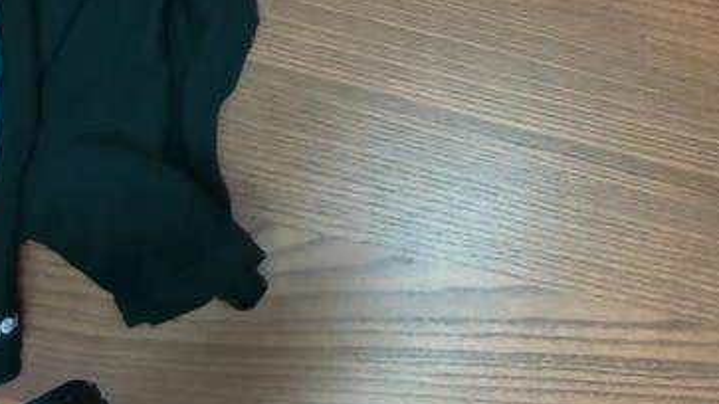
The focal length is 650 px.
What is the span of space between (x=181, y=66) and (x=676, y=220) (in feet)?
1.031

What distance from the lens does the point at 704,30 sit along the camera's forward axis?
1.328ft

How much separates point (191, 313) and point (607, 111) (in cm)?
27.9

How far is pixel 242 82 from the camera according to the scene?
0.381 meters

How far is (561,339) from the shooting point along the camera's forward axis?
0.384 metres

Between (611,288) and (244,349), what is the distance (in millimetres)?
223

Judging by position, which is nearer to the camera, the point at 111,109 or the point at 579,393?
the point at 111,109

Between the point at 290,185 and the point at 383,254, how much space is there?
0.067 meters

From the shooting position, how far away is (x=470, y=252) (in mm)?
383

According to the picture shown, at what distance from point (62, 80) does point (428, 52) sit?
20.5 centimetres

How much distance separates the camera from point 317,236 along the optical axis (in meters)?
0.378

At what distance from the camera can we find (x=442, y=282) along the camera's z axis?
1.250 feet

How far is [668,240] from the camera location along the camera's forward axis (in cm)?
39.3

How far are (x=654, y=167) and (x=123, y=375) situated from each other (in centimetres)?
33.9

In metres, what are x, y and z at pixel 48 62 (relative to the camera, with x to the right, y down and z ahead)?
(-0.165, -0.075, 0.358)

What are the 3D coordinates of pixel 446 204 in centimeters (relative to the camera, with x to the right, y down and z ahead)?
(5.3, 0.2, 38.4)

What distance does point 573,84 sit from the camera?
0.396m

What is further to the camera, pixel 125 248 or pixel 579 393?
pixel 579 393

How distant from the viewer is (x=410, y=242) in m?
0.381

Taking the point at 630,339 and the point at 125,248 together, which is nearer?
the point at 125,248

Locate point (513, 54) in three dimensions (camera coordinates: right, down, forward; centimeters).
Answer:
(9.7, -9.2, 39.4)
